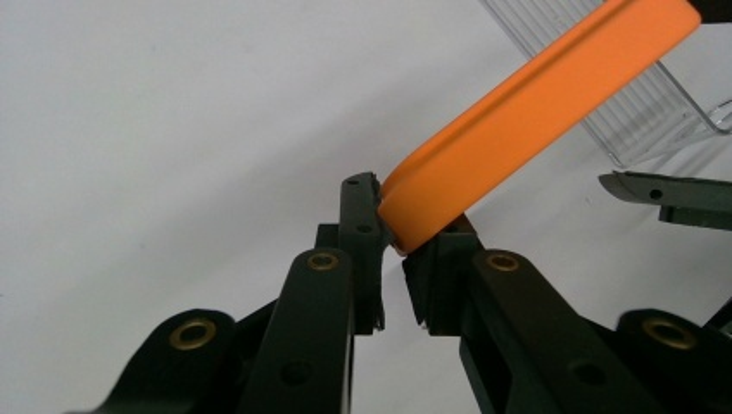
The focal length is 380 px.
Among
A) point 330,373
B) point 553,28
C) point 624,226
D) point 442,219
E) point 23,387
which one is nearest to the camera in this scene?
point 330,373

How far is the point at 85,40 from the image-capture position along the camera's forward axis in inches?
10.06

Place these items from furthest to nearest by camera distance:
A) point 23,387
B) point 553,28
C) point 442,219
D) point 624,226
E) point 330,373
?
1. point 553,28
2. point 624,226
3. point 23,387
4. point 442,219
5. point 330,373

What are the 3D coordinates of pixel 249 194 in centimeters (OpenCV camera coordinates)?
(-7.8, -0.9, 24.9)

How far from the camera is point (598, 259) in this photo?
0.274m

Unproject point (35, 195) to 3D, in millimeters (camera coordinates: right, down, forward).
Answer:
(-205, -7, 231)

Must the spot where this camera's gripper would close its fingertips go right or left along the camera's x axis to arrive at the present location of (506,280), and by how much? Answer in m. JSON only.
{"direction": "right", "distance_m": 0.017}

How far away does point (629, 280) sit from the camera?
274 mm

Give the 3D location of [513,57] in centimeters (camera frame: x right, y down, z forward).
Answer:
(11.8, -12.0, 29.9)

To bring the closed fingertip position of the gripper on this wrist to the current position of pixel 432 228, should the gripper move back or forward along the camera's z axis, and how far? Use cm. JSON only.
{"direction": "back", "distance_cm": 2.1}

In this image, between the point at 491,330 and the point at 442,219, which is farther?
the point at 442,219

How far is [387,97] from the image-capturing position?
10.93 inches

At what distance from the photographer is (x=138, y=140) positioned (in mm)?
247

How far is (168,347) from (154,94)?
0.248 meters

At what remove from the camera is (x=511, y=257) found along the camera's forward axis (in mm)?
79

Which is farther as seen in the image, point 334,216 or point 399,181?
point 334,216

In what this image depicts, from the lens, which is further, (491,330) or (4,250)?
(4,250)

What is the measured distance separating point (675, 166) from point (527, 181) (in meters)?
0.132

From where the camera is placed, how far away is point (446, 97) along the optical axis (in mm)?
284

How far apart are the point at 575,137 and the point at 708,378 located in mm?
279

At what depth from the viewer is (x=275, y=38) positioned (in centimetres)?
27.5

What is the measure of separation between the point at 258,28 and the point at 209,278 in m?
0.182

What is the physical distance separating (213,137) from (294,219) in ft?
0.261

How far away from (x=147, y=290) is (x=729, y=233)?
42.5 cm

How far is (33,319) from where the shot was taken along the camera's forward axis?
0.217 meters

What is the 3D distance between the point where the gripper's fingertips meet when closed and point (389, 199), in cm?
1.9

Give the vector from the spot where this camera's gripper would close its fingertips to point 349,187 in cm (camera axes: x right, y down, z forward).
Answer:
(-1.5, -0.8, 0.8)
